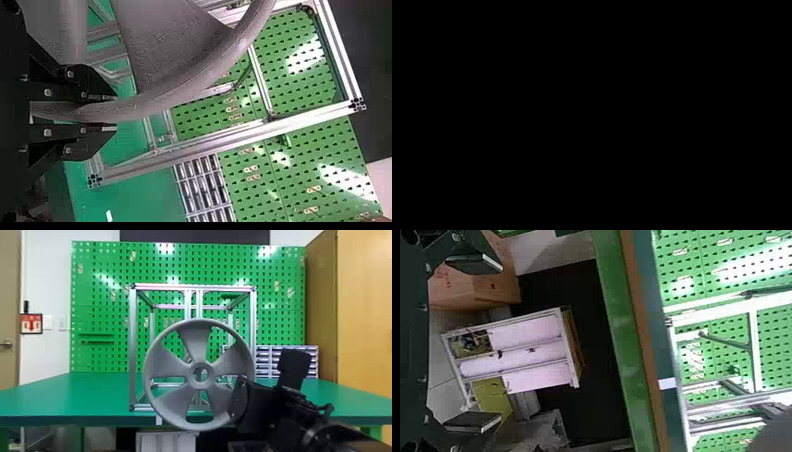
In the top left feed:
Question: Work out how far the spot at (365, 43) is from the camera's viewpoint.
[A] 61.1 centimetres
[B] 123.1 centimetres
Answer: [B] 123.1 centimetres

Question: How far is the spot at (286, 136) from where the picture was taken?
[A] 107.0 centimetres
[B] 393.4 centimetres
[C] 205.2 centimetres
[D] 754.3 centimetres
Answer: [A] 107.0 centimetres

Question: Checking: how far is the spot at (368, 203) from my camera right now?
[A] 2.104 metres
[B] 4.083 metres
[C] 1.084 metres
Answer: [C] 1.084 metres

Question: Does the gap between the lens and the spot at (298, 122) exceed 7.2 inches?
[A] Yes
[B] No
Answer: [A] Yes

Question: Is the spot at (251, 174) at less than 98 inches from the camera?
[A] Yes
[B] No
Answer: [A] Yes

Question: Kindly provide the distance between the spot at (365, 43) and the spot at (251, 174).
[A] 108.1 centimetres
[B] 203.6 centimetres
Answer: [A] 108.1 centimetres

